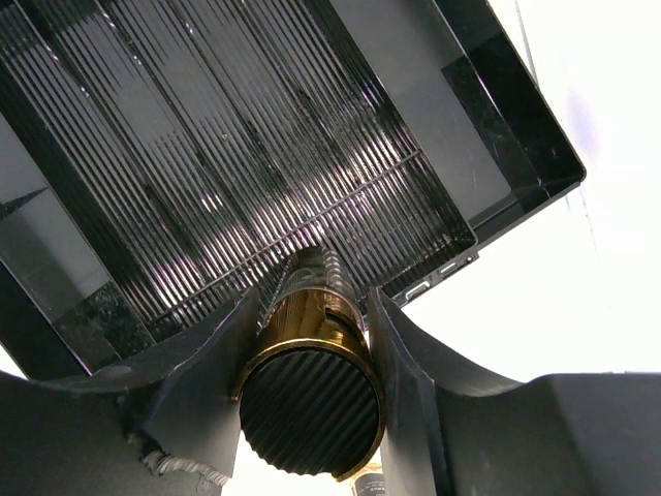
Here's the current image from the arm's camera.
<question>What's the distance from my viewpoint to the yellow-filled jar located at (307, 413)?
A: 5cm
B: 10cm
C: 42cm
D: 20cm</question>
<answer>B</answer>
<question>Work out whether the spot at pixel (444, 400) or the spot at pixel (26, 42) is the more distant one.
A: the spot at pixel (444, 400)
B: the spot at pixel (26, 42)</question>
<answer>B</answer>
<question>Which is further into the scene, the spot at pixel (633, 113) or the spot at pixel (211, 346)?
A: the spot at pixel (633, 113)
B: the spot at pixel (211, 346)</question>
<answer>A</answer>
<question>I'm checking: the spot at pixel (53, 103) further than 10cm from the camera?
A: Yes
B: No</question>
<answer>A</answer>
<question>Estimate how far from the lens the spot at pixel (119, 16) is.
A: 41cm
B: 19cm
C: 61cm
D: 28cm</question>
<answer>D</answer>
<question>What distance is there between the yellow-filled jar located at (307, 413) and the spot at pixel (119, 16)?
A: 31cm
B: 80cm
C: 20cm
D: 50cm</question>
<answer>A</answer>
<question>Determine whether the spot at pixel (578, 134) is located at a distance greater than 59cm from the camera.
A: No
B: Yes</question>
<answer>A</answer>
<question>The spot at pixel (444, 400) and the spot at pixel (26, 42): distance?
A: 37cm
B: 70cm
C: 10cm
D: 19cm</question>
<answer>A</answer>
